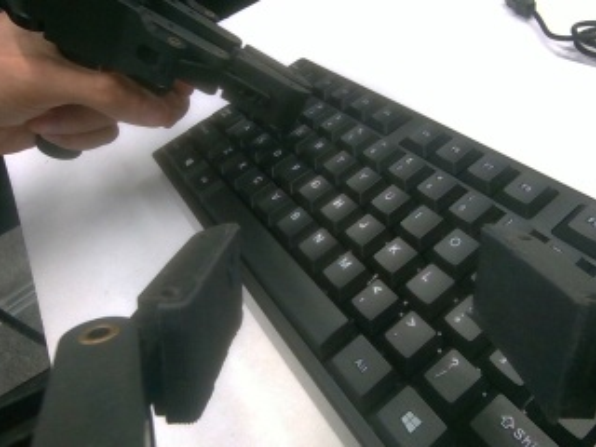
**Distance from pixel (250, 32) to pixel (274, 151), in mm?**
228 mm

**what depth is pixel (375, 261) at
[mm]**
163 mm

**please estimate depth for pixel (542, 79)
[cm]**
23.7 cm

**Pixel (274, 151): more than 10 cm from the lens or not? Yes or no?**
yes

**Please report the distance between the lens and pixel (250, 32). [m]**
0.399 m

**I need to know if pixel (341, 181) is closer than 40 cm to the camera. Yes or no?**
yes

